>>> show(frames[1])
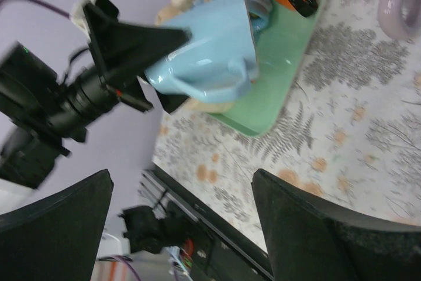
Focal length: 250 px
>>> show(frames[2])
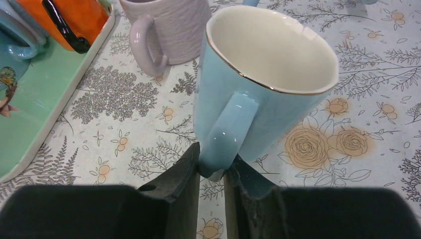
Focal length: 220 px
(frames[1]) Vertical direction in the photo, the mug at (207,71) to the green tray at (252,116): down.
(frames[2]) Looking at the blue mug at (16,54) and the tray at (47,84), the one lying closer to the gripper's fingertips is the tray.
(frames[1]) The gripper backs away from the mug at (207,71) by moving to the left.
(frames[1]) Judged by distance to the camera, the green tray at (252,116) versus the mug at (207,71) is farther.
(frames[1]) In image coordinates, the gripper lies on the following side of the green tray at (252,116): left.
